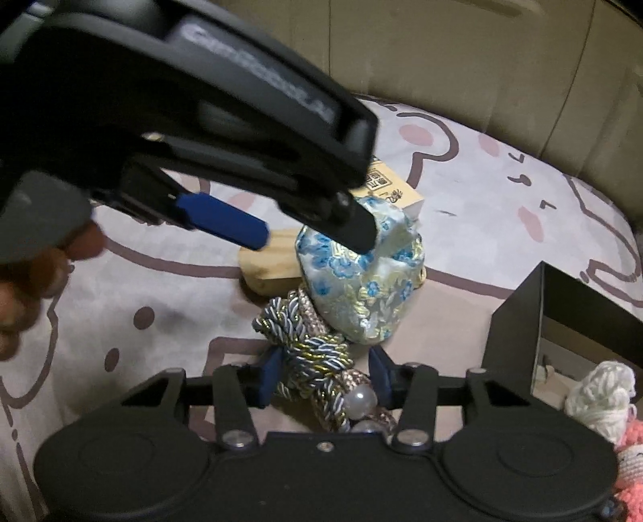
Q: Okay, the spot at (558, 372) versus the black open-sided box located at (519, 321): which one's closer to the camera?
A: black open-sided box located at (519, 321)
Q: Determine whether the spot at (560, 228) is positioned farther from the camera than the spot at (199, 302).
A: Yes.
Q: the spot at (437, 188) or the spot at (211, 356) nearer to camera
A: spot at (211, 356)
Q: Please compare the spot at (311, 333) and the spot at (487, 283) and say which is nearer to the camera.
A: spot at (311, 333)
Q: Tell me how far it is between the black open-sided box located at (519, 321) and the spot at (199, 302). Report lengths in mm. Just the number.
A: 220
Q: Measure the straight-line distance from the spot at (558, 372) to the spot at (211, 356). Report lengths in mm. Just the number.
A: 262
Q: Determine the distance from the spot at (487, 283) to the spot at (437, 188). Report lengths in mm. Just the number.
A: 115
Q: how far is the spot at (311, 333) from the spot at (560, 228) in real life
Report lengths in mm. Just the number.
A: 307
